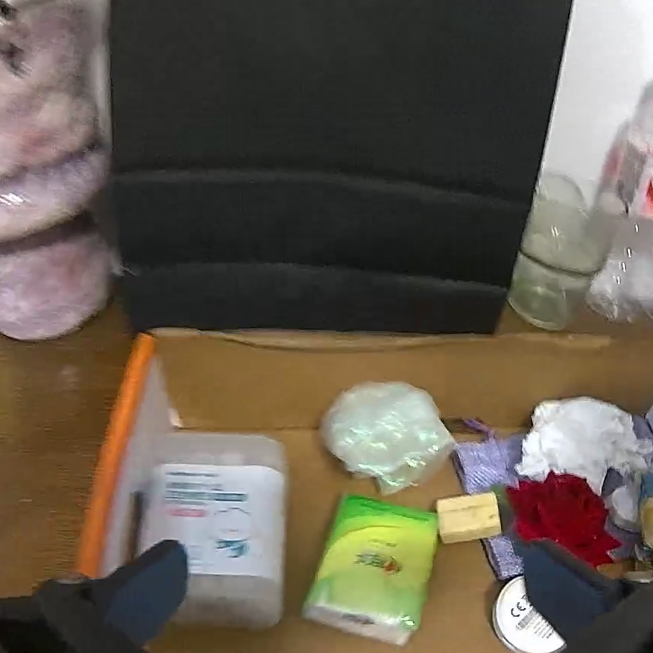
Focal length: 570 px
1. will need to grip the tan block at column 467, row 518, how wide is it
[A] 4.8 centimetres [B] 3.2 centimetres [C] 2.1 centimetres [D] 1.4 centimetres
B
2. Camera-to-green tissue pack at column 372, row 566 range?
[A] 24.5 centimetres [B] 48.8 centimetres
A
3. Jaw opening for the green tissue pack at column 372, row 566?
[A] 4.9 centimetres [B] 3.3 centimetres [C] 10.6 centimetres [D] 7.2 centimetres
A
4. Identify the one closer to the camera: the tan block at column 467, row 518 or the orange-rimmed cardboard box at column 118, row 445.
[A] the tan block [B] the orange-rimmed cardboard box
B
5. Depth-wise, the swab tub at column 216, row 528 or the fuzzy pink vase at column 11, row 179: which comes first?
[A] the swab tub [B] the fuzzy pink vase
A
